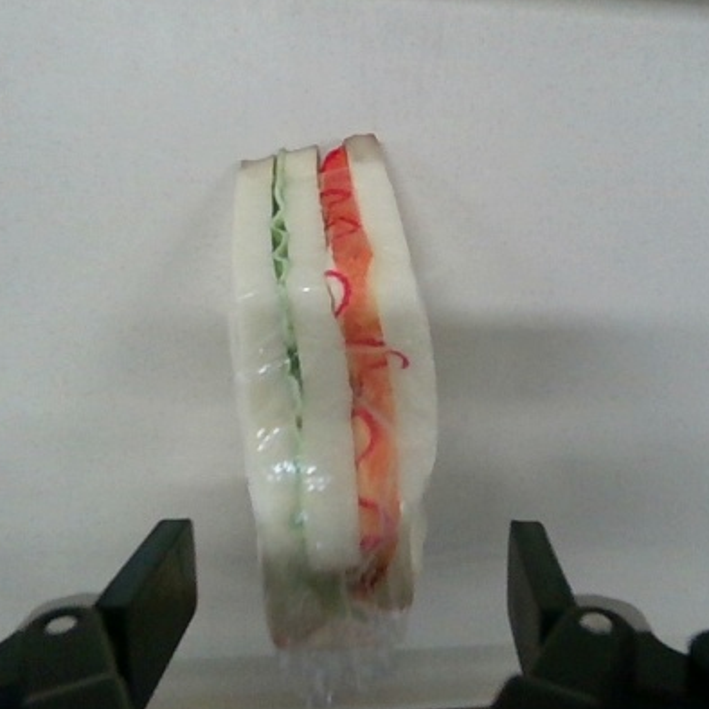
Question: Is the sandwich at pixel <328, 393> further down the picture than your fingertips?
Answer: No.

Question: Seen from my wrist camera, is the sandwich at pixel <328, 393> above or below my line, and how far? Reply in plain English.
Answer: 1.3 in up relative to the gripper axis.

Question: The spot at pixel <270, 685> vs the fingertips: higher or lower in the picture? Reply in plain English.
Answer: In the picture, the spot at pixel <270, 685> appears lower than the fingertips.

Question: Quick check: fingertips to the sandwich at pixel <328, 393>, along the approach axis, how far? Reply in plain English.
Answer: 0.4 in from the fingertips.

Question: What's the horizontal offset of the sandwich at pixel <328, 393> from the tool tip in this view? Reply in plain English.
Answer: Just about 0.3 in left.

